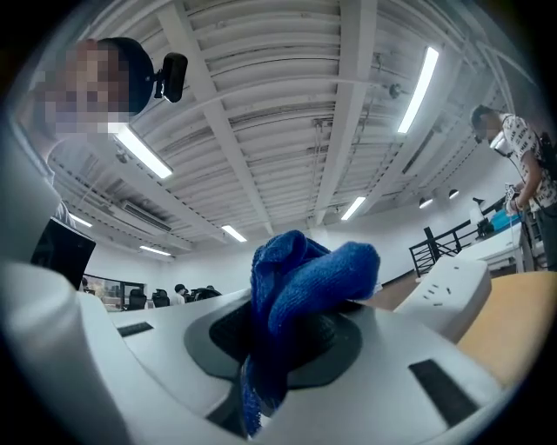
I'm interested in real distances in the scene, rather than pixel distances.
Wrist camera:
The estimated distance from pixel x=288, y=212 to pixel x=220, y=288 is 3.46 meters.
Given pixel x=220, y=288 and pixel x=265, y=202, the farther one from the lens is pixel x=220, y=288.
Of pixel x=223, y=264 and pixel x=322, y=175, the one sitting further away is pixel x=223, y=264.
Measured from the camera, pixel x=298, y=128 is 1.63 meters away.
